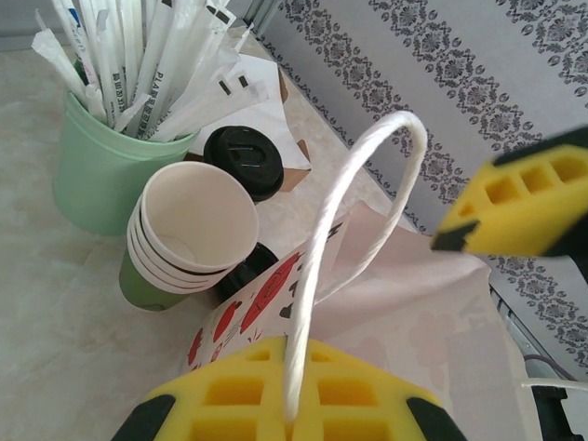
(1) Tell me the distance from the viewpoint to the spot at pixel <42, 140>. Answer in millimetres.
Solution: around 383mm
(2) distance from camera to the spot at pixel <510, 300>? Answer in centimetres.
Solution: around 74.0cm
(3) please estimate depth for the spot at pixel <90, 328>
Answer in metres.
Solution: around 0.327m
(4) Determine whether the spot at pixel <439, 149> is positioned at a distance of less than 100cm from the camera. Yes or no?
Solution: yes
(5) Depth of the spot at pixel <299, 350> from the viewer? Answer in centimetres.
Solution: around 7.0cm
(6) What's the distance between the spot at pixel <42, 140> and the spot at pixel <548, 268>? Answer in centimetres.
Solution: around 81.0cm
